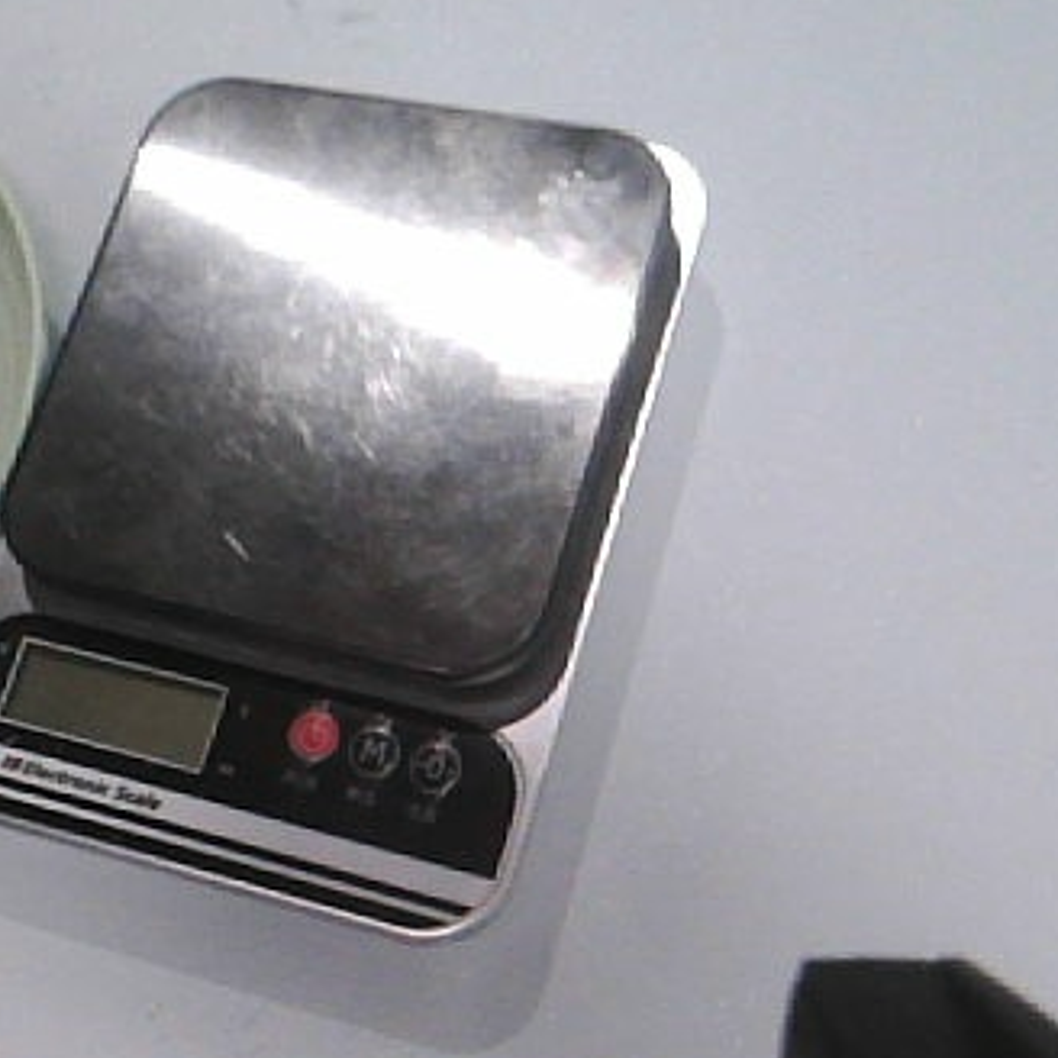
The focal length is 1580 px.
The scale has a depth from the camera of 36.3 centimeters.
Width-wise, the scale comes in at 14.1 centimeters.
